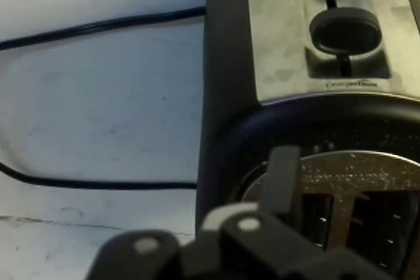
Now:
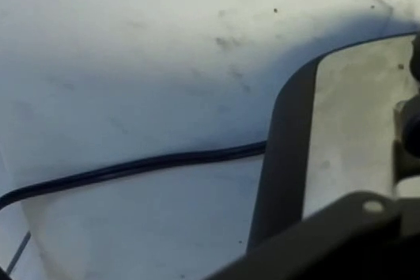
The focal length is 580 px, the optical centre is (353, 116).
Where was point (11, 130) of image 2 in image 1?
out of view
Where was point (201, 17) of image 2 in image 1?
out of view
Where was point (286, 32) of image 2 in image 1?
out of view
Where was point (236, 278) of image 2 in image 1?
on the gripper
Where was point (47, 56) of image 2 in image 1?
out of view
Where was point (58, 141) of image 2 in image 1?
[39, 4]
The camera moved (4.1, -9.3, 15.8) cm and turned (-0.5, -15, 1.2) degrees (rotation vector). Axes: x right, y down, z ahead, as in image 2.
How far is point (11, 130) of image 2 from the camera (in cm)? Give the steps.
Same point in image 1: out of view, so can't triangulate
Estimated depth ≈ 29.7 cm
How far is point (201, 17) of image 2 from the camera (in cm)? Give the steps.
Same point in image 1: out of view, so can't triangulate
Estimated depth ≈ 24.5 cm
